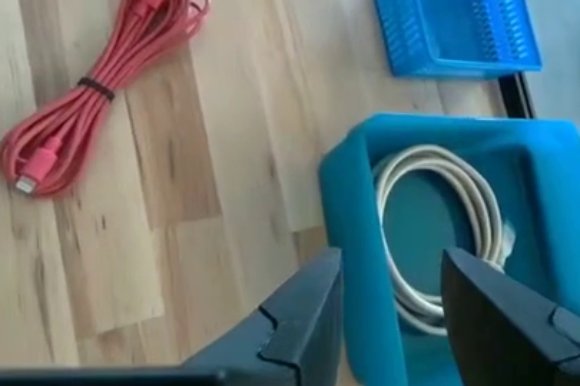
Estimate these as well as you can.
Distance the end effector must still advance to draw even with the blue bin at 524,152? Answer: ~0.335m
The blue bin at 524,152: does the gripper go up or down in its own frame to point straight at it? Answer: down
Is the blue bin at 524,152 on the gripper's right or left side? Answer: right
